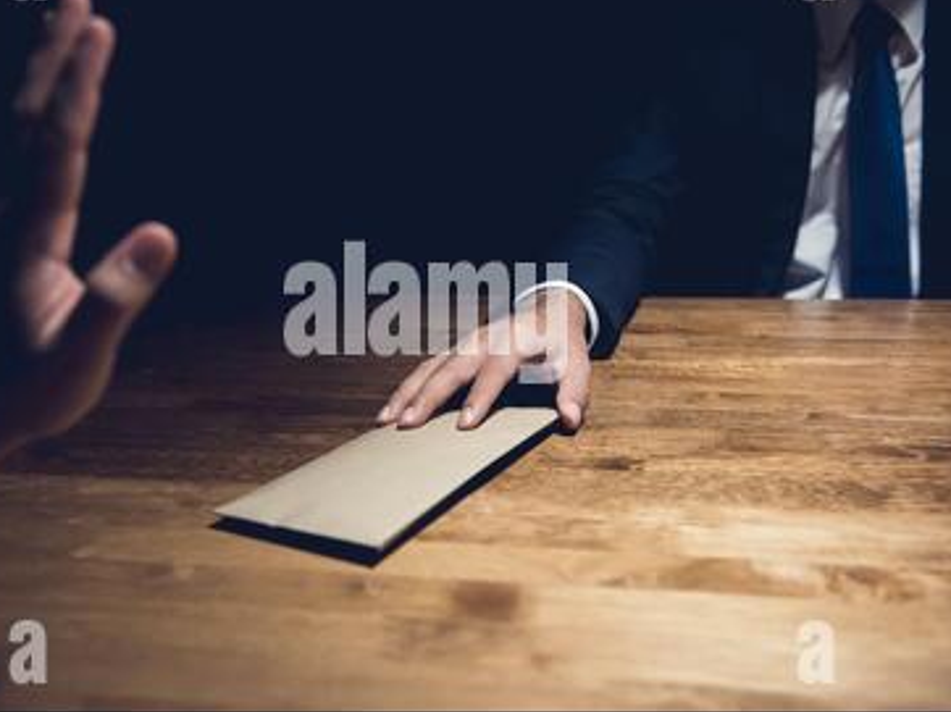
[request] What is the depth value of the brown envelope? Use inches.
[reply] 29.0
